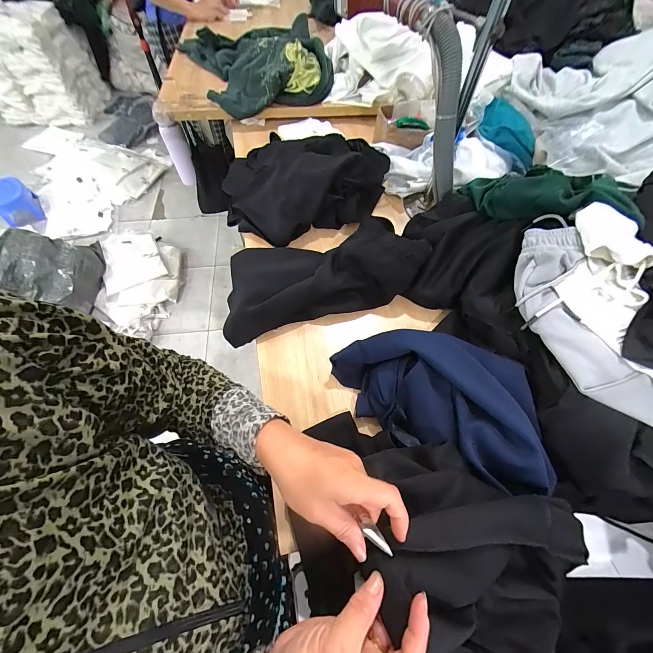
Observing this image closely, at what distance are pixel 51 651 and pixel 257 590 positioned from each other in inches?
8.73

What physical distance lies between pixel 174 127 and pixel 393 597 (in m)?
1.211

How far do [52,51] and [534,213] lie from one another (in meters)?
2.378

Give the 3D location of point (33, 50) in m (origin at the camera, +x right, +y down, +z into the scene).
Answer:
(-1.489, -1.408, 1.511)

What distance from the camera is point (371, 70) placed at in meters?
0.919

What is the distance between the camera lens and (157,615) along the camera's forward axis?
207 millimetres

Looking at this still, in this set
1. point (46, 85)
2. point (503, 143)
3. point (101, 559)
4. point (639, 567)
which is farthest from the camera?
point (46, 85)

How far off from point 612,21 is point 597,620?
1.768 m

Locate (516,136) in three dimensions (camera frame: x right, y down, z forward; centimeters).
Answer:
(47.6, -47.5, 74.5)

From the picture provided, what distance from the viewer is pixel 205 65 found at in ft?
2.964

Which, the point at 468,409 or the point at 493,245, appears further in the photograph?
the point at 493,245

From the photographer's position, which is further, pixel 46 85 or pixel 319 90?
pixel 46 85

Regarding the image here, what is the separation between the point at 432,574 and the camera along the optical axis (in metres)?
0.260

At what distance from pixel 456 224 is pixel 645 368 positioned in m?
0.366

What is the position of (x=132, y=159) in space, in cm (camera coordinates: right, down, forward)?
(-114.0, -98.3, 174.7)

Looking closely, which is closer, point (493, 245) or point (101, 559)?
point (101, 559)

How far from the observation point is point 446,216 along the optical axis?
1.977 feet

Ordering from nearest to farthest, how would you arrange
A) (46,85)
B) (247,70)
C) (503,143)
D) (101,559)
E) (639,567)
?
(101,559)
(639,567)
(503,143)
(247,70)
(46,85)

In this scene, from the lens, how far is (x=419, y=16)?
1.881 ft

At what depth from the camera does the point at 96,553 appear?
18.6 centimetres

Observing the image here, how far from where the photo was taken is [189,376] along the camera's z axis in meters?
0.343

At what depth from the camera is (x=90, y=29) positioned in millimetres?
1692

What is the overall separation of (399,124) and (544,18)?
0.884 metres
